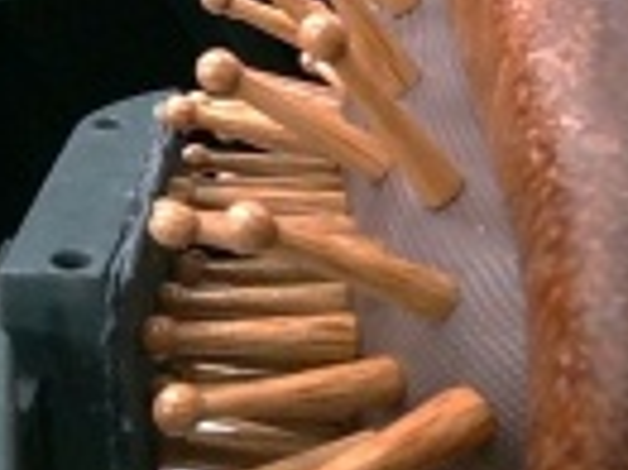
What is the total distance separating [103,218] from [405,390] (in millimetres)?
29

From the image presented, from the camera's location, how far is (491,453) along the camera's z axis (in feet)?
0.27

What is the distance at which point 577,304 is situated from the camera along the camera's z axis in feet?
0.22

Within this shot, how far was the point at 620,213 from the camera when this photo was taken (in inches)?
2.66

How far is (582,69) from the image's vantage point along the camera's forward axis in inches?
2.91

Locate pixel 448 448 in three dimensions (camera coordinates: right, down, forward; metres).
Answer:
(0.010, 0.016, 0.081)

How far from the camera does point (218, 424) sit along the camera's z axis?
90 mm

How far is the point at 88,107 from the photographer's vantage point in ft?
5.23

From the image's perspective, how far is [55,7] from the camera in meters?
1.55

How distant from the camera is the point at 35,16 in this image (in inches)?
60.46

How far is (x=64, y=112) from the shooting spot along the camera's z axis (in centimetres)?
156.9

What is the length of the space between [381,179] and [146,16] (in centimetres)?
159.3

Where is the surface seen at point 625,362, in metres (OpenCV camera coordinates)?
(0.019, 0.008, 0.065)

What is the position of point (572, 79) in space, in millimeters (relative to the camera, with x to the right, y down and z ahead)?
(18, -11, 74)
